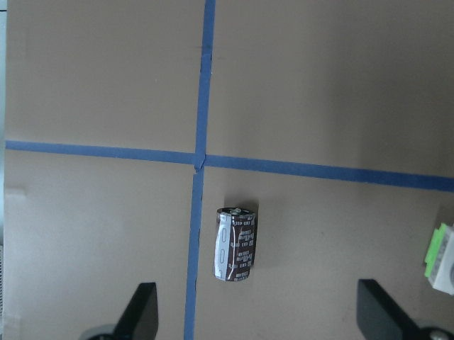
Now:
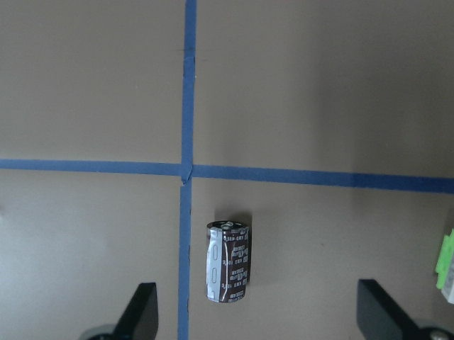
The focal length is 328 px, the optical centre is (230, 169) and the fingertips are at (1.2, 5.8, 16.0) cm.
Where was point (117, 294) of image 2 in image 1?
[130, 271]
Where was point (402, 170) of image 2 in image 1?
[400, 167]
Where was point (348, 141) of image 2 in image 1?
[354, 139]
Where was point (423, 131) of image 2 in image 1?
[422, 132]
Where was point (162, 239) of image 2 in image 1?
[174, 222]
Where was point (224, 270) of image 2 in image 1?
[231, 251]
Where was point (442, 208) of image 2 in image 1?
[433, 204]
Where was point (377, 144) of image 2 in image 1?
[379, 142]
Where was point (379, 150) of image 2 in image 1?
[381, 148]
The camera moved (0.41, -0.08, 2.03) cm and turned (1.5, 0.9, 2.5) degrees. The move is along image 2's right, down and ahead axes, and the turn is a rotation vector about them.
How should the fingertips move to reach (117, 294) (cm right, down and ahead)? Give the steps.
In image 1: (130, 271)
Lens distortion: small, but the shift is too small to rely on once the turn is undone
Estimated depth ≈ 28.7 cm
Right of the camera = (x − centre x) × depth / focal length = (117 − 230) × 28.7 / 328 = -9.9 cm
Down from the camera = (y − centre y) × depth / focal length = (294 − 169) × 28.7 / 328 = 10.9 cm
From the fingertips = (right, down, depth) − fingertips = (-9.9, 10.9, 28.7) − (1.2, 5.8, 16.0) = (-11.1, 5.1, 12.7) cm
Between the fingers? no
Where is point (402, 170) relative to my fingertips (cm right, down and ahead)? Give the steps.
In image 1: (400, 167)
Lens distortion: small
Corrected for the turn = (400, 167) rotated by (-1.5, -0.9, -2.5) degrees = (393, 168)
Parallax in x = 393 − 402 = -9 px, too small to triangulate
Estimated depth ≈ 21.0 cm
Right of the camera = (x − centre x) × depth / focal length = (402 − 230) × 21.0 / 328 = 11.0 cm
Down from the camera = (y − centre y) × depth / focal length = (170 − 169) × 21.0 / 328 = 0.1 cm
From the fingertips = (right, down, depth) − fingertips = (11.0, 0.1, 21.0) − (1.2, 5.8, 16.0) = (9.8, -5.7, 5.0) cm
Between the fingers? no
